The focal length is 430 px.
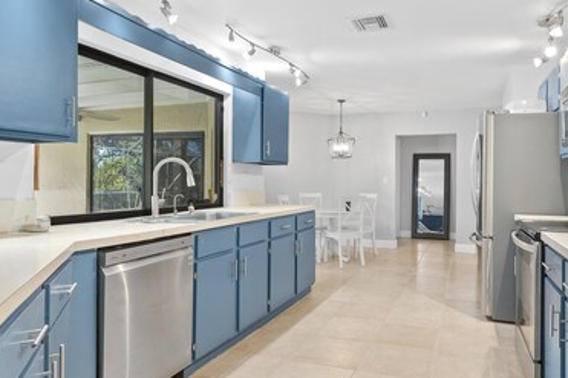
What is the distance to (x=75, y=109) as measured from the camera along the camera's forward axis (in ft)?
7.63

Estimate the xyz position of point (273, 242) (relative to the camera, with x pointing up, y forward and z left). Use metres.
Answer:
(-0.45, 3.65, 0.07)

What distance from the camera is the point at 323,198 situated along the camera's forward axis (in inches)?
327

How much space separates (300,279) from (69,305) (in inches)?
100

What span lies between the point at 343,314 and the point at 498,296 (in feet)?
4.42

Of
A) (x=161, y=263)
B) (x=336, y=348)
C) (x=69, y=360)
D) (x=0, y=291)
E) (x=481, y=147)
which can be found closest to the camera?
(x=0, y=291)

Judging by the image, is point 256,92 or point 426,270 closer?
point 256,92

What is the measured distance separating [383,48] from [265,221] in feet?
6.95

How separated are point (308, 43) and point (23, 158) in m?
2.66

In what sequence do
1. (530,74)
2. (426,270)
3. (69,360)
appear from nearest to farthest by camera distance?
1. (69,360)
2. (530,74)
3. (426,270)

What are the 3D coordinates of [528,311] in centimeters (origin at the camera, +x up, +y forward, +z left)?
(-73, 239, -147)

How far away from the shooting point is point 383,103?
7.07 metres

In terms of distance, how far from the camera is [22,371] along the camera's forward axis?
122cm

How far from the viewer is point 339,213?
612 cm

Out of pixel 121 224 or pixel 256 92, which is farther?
pixel 256 92

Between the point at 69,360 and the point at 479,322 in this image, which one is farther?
the point at 479,322

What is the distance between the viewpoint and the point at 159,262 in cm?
239

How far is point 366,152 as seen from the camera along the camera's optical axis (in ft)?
26.4

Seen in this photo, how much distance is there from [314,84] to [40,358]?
201 inches

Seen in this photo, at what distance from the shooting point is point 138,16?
323cm

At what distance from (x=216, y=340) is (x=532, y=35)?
11.7ft

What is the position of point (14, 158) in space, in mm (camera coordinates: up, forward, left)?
(154, 2361, 1332)

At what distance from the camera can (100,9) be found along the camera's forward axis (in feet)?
8.90
